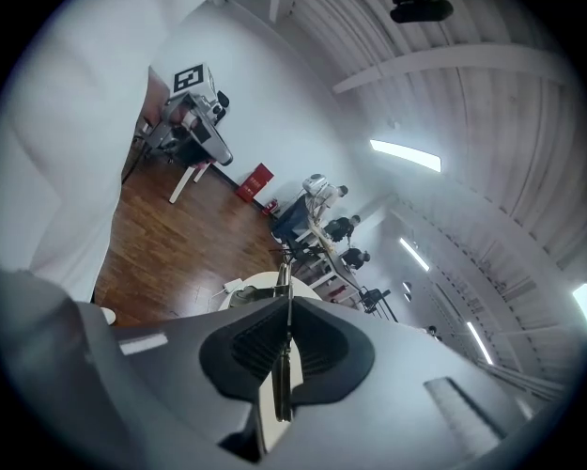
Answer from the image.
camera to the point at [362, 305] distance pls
I'd say 11.6 ft.

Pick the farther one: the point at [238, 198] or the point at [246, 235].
The point at [238, 198] is more distant.

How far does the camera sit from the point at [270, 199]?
Depth: 8.2 ft.

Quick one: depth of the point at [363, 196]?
It's 9.0 ft away.

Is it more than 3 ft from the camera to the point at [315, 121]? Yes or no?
Yes

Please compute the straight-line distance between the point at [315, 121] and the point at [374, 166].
It comes to 4.6 ft.

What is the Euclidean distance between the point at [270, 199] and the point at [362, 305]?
Somewhere around 12.1 ft.

